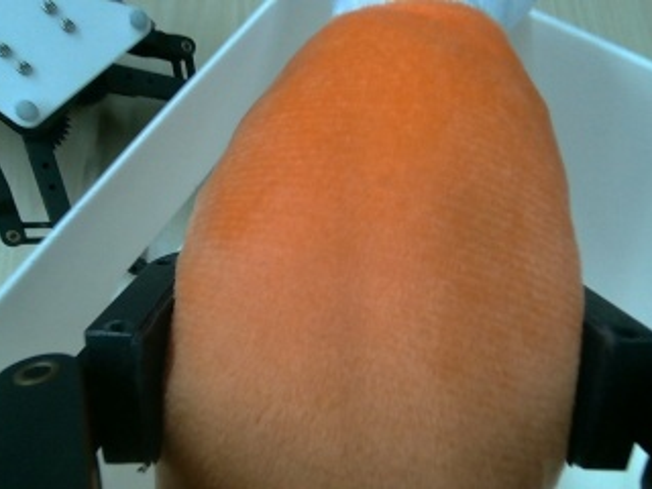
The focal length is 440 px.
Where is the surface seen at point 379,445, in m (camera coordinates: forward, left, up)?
(0.061, -0.007, -0.028)

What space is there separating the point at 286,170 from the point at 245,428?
0.039 metres

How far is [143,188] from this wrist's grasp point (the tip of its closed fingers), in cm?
6.0

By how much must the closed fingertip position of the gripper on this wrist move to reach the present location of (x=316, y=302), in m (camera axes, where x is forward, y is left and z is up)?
(-0.049, 0.004, -0.002)

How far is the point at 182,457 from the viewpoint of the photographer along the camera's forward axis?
6.8 cm

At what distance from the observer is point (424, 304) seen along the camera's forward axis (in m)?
0.062

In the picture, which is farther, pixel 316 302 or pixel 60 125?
pixel 60 125

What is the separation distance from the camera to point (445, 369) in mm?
62

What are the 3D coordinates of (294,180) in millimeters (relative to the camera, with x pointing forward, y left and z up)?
(66, 5, 10)

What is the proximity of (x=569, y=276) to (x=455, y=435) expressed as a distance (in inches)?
1.17

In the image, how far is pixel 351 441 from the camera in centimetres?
6.1

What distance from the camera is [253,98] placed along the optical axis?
147mm

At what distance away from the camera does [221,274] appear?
0.068 m

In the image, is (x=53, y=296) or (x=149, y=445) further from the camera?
(x=53, y=296)

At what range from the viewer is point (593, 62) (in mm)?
144

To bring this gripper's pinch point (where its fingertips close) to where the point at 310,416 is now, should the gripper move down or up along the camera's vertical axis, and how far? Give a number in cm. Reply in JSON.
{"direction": "down", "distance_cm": 1.8}

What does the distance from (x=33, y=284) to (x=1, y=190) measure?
113mm

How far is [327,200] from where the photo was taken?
0.215 feet

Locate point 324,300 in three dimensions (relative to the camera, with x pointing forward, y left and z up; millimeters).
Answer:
(64, 0, -8)

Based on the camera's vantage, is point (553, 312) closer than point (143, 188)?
Yes

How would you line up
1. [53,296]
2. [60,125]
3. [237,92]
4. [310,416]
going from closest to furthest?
[310,416], [53,296], [237,92], [60,125]

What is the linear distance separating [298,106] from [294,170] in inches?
0.41

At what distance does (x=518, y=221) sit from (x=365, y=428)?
3.7 centimetres

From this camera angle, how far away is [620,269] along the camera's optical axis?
203 mm

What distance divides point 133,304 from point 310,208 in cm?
3.5

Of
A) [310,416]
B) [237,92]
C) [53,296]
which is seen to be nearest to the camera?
[310,416]

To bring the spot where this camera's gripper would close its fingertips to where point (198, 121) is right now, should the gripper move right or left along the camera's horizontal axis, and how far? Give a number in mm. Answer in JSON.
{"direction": "left", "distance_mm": 41}
